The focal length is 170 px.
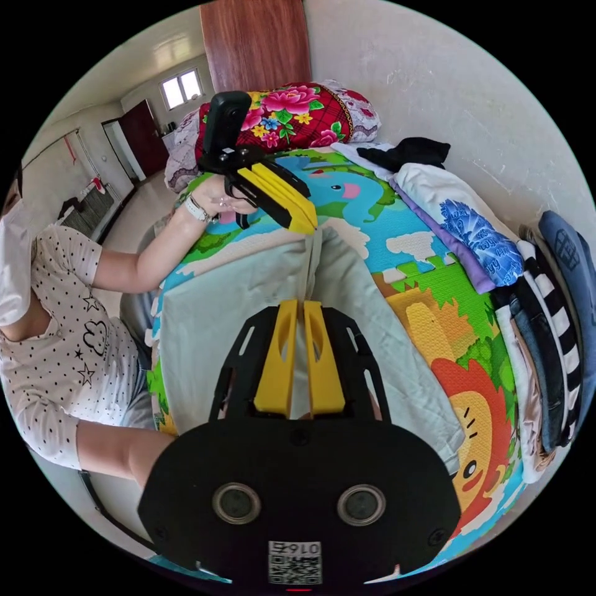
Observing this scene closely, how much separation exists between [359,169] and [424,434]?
85.2 cm

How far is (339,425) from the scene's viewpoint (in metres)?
0.048

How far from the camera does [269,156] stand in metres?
0.677

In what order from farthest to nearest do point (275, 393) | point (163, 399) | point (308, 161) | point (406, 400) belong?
point (308, 161) > point (163, 399) > point (406, 400) > point (275, 393)

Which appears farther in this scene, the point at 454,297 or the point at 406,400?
the point at 454,297

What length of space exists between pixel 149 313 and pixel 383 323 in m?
0.804

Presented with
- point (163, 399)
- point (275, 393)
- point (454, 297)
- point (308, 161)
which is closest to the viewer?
point (275, 393)

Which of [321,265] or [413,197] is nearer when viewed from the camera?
[321,265]

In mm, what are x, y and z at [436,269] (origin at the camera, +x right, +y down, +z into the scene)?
(322, -82, 331)

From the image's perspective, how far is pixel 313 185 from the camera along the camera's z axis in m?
0.514

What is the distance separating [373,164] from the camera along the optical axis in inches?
22.10

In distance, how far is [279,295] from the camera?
0.975 feet

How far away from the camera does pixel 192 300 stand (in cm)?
32.1

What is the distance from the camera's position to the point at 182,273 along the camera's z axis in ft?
1.235

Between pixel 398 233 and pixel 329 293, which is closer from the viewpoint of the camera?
pixel 329 293

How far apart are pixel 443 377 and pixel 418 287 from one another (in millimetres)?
184

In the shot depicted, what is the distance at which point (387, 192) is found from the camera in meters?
0.485

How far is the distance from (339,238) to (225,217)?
34.9 centimetres

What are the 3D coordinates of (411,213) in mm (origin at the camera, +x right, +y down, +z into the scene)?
(345, -278, 429)

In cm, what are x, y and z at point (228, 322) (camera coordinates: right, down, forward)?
(-12.5, 3.2, 28.7)

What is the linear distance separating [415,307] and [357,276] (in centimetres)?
13.0

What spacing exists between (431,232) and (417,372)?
1.312 ft

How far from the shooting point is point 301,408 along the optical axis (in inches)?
8.37
